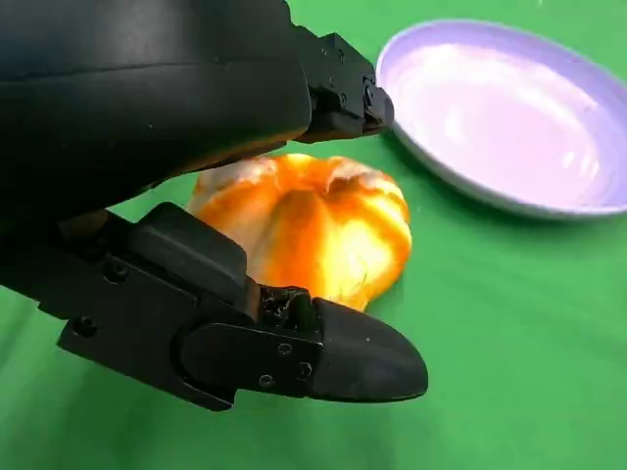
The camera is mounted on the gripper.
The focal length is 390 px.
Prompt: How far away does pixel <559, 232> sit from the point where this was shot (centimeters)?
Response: about 22.6cm

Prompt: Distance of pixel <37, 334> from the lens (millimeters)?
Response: about 158mm

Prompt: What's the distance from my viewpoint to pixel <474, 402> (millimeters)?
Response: about 165mm

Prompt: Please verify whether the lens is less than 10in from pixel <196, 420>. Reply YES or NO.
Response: YES

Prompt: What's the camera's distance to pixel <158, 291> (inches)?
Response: about 3.1in

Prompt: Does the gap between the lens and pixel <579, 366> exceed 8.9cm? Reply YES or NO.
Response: YES

